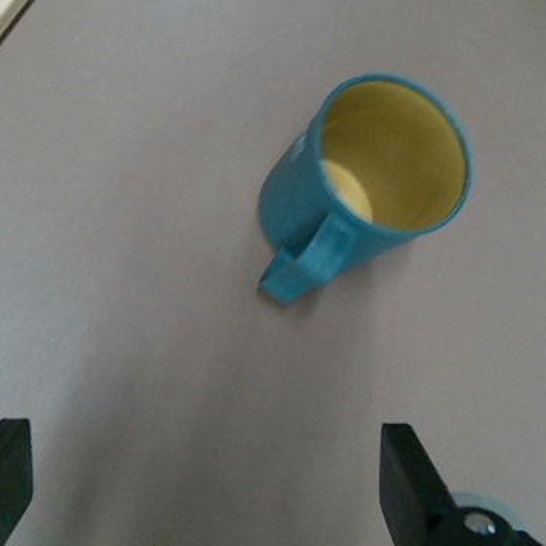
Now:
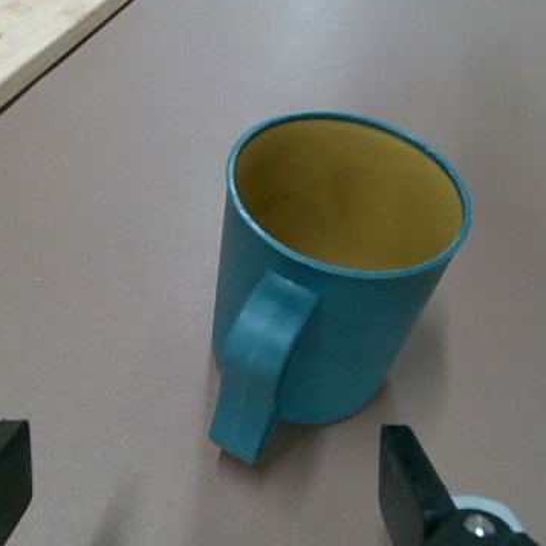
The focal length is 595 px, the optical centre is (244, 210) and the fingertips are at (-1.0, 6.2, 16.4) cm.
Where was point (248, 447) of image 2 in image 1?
[283, 297]
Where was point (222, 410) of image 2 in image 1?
[274, 278]
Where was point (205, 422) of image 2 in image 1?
[251, 270]
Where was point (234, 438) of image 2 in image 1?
[278, 292]
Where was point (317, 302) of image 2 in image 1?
[357, 241]
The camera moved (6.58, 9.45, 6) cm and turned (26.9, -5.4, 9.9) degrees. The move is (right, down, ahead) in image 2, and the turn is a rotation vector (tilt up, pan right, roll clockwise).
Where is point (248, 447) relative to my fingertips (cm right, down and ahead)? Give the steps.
Same point in image 1: (283, 297)
Lens distortion: small
Corrected for the turn = (283, 297) rotated by (-26.9, 5.4, -9.9) degrees = (401, 616)
Parallax in y = 616 - 447 = 169 px
Pixels from centre = 616 - 210 = 406 px
Depth = (focal length * move down - pixels from centre * move ahead) / parallax = (595 * 9.45 - 406 * 6) / 169 = (5622.75 - 2436) / 169 = 3186.75 / 169 = 18.9 cm
Right of the camera = (x - centre x) * depth / focal length = (248 - 244) * 18.9 / 595 = 0.1 cm
Down from the camera = (y - centre y) * depth / focal length = (447 - 210) * 18.9 / 595 = 7.5 cm
From the fingertips = (right, down, depth) - fingertips = (0.1, 7.5, 18.9) - (-1.0, 6.2, 16.4) = (1.1, 1.3, 2.5) cm
Would the fingertips close on that exact spot? no
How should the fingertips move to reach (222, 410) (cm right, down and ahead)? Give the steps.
Same point in image 1: (274, 278)
Lens distortion: small
Corrected for the turn = (274, 278) rotated by (-26.9, 5.4, -9.9) degrees = (384, 590)
Parallax in y = 590 - 410 = 180 px
Pixels from centre = 590 - 210 = 380 px
Depth = (focal length * move down - pixels from centre * move ahead) / parallax = (595 * 9.45 - 380 * 6) / 180 = (5622.75 - 2280) / 180 = 3342.75 / 180 = 18.6 cm
Right of the camera = (x - centre x) * depth / focal length = (222 - 244) * 18.6 / 595 = -0.7 cm
Down from the camera = (y - centre y) * depth / focal length = (410 - 210) * 18.6 / 595 = 6.3 cm
From the fingertips = (right, down, depth) - fingertips = (-0.7, 6.3, 18.6) - (-1.0, 6.2, 16.4) = (0.3, 0.1, 2.2) cm
Would the fingertips close on that exact spot? no
